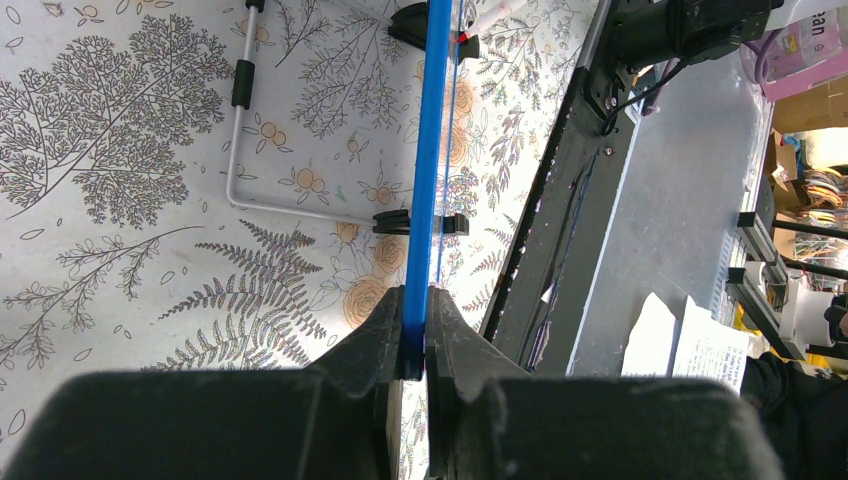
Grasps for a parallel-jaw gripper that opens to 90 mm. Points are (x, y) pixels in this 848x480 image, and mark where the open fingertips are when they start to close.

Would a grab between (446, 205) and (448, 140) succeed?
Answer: No

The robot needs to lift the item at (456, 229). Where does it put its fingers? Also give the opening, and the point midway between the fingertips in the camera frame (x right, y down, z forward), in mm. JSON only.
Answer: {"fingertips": [[438, 201], [439, 249]], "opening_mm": 37, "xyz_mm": [10, -15, 335]}

